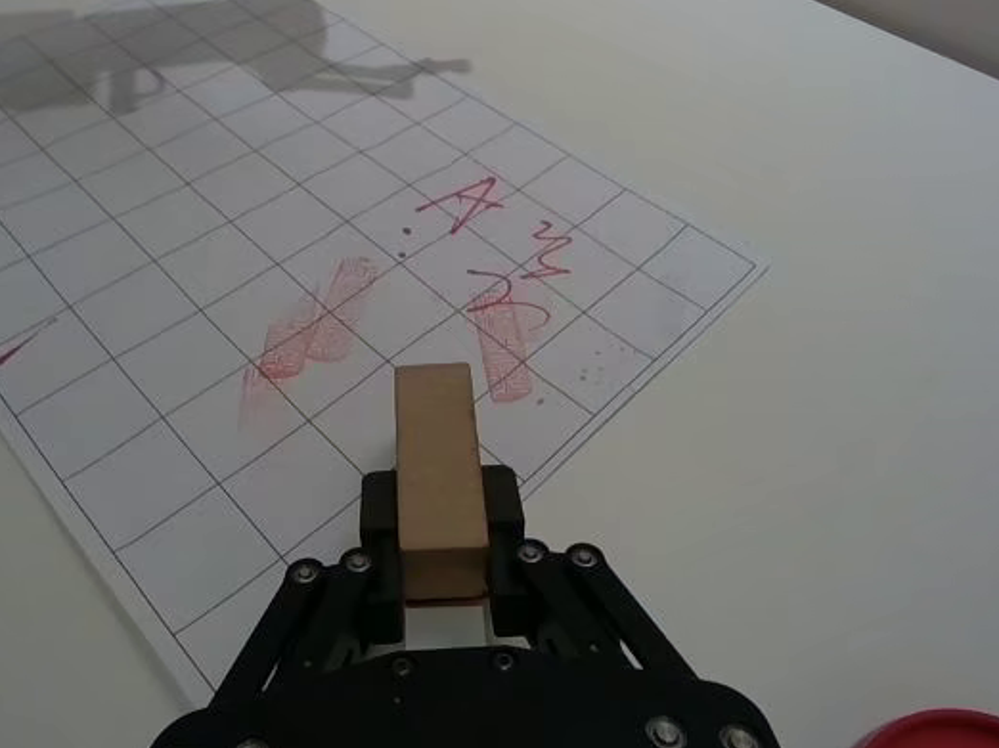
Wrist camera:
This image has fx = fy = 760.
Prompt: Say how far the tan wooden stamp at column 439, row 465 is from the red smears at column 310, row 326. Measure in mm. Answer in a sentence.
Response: A string stretched from the tan wooden stamp to the red smears would measure 87 millimetres.

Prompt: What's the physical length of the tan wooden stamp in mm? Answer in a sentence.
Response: Measured along its longest side, the tan wooden stamp is about 52 millimetres.

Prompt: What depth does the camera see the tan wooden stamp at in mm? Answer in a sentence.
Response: The tan wooden stamp appears at a camera distance of 163 millimetres.

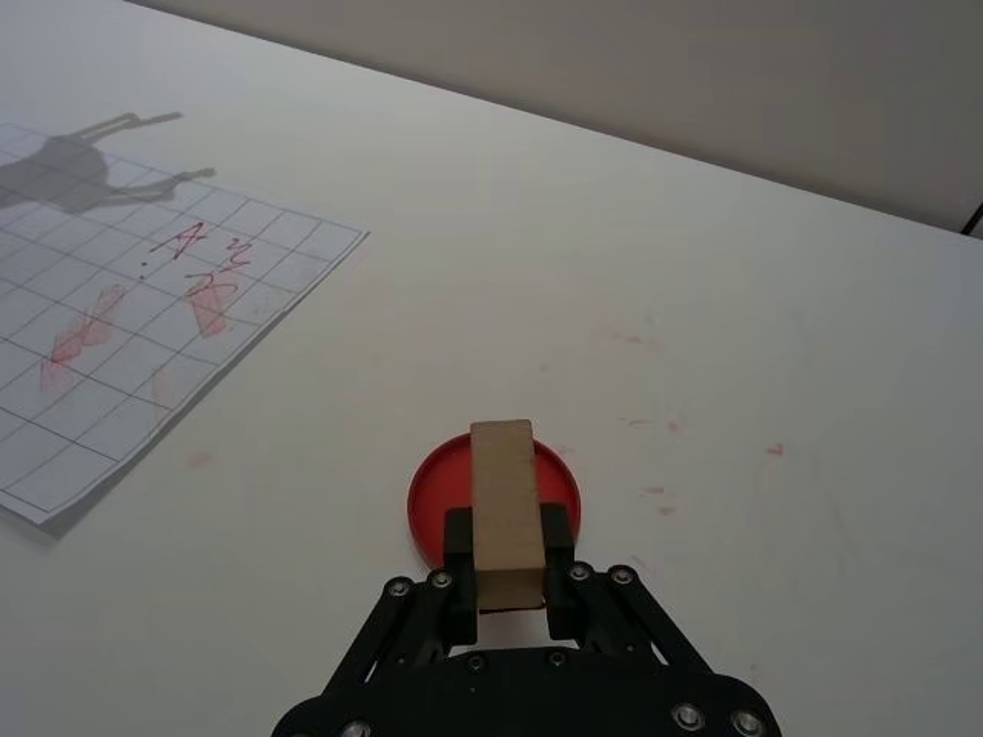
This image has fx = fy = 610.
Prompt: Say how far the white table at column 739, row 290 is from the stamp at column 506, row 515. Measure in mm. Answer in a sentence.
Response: A string stretched from the white table to the stamp would measure 228 millimetres.

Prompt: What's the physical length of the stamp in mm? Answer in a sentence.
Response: Measured along its longest side, the stamp is about 51 millimetres.

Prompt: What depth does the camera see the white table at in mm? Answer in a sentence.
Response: The white table appears at a camera distance of 329 millimetres.

